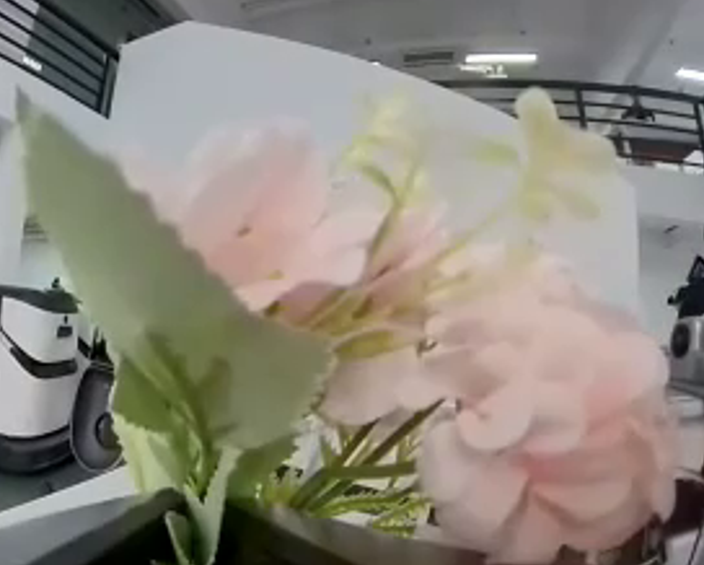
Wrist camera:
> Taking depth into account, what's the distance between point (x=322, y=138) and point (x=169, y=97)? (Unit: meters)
Roughly 1.514 meters in a straight line.
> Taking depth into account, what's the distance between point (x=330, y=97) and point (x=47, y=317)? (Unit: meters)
Roughly 2.436 meters in a straight line.
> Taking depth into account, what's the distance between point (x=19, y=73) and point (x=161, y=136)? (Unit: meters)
Roughly 1.311 meters in a straight line.
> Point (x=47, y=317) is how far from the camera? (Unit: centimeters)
Roughly 166.3 centimeters from the viewpoint.
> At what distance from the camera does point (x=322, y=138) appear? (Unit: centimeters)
It's roughly 277.5 centimeters from the lens.
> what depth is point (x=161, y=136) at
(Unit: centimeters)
299.6 centimeters from the camera.
